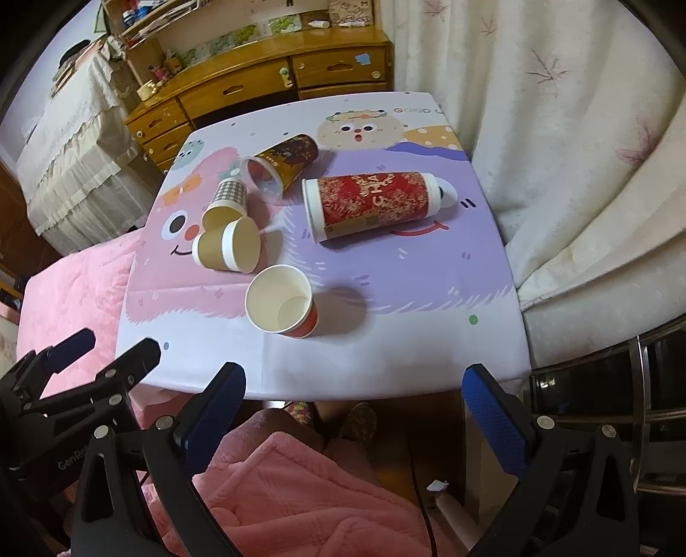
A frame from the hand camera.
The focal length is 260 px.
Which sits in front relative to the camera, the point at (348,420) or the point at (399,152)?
The point at (399,152).
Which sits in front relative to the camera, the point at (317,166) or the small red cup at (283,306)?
The small red cup at (283,306).
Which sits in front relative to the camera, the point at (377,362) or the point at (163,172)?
The point at (377,362).
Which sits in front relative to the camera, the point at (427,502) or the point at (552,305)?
The point at (552,305).
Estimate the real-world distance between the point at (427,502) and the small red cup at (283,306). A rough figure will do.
924 mm.
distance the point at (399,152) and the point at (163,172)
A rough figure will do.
1297 mm.
